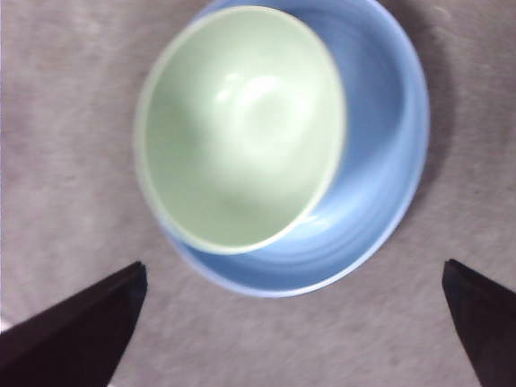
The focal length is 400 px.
[request] Operator question: how far should I jog the arm left/right and up/down to center on the green bowl located at (240, 126)?
[reply] left by 3.9 cm and up by 0.0 cm
[request] Is the blue plate located at (386, 124) leftward or rightward of the gripper?
[reply] right
[request] How far ahead of your fingertips is the green bowl located at (240, 126), counting only the way the gripper faces?
[reply] 18.2 cm
[request] Is the blue plate located at (386, 124) still farther away than 30 cm along the line the tool tip is pointing?
[reply] no
[request] Find the gripper-frame vertical offset from the pointing axis to the blue plate located at (386, 124).
[reply] up by 1.2 cm
